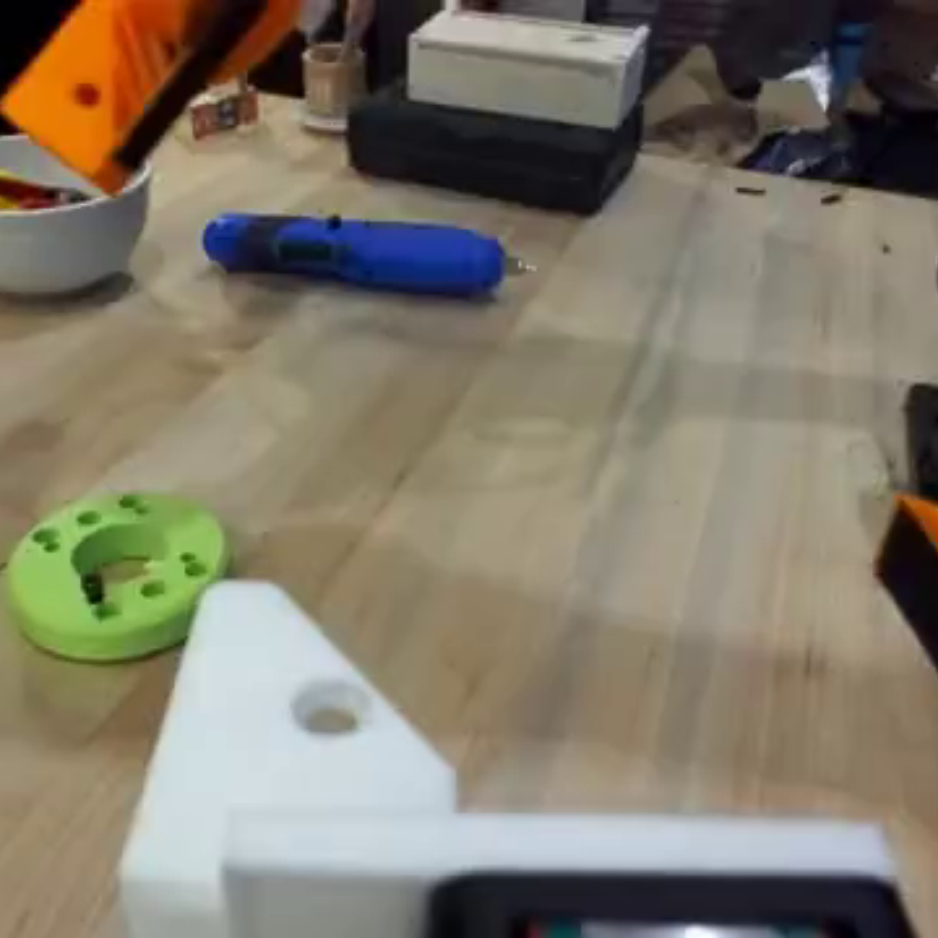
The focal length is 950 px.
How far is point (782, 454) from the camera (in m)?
0.51
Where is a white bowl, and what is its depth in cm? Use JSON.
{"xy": [42, 251], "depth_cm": 56.8}
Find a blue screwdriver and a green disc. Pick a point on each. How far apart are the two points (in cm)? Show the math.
Blue screwdriver: at (389, 256), depth ≈ 62.8 cm
Green disc: at (118, 561), depth ≈ 41.1 cm
Difference across the image ≈ 21.0 cm
Depth difference = 62.8 - 41.1 = 21.7 cm
Total distance = sqrt(difference across the image^2 + depth difference^2) = sqrt(21.0^2 + 21.7^2) = 30.2 cm
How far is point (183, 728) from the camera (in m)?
0.13
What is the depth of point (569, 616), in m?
0.41
